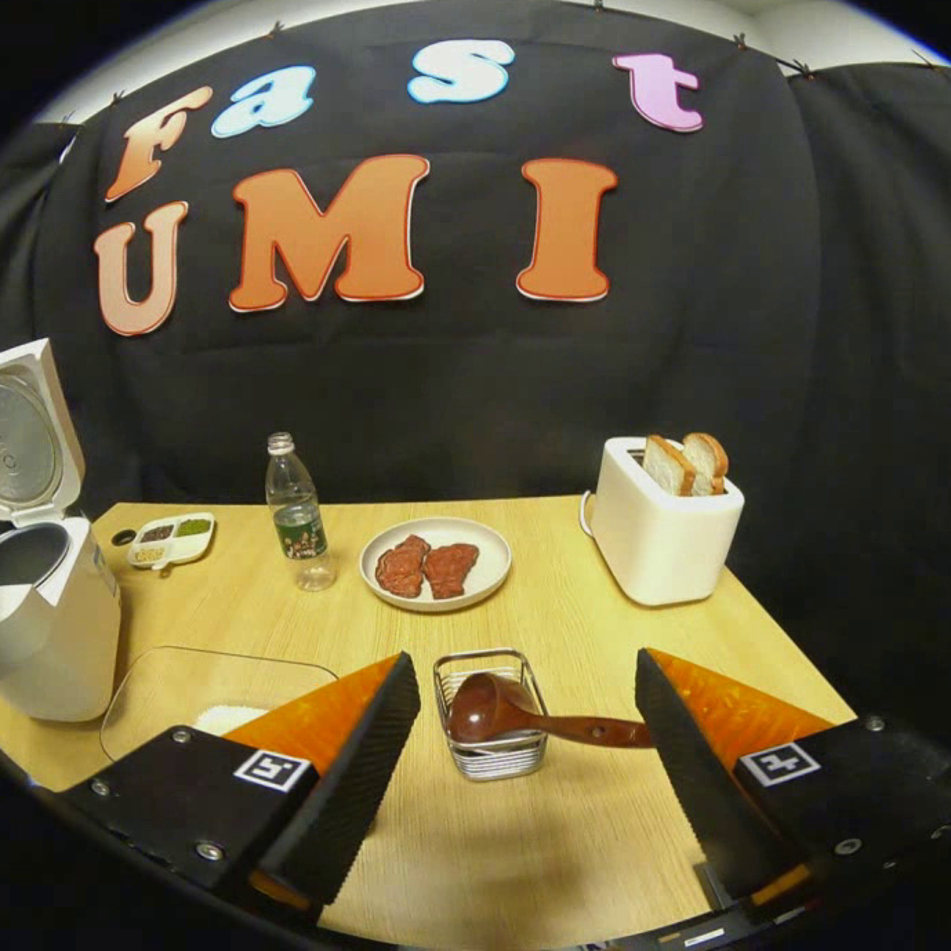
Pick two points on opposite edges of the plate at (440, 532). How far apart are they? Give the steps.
Real size ≈ 19.6 cm
Edge pixels: (360, 565), (510, 565)
Size in the image = 510 - 360 = 150 px
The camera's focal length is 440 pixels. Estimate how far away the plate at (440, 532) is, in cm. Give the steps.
Depth = focal length × real size / size in the image = 440 × 19.6 / 150 = 57.5 cm
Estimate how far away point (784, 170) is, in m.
0.627
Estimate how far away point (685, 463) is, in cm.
45.3
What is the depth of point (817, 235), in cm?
68.6
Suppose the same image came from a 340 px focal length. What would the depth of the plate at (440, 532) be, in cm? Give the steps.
Depth = focal length × real size / size in the image = 340 × 19.6 / 150 = 44.4 cm
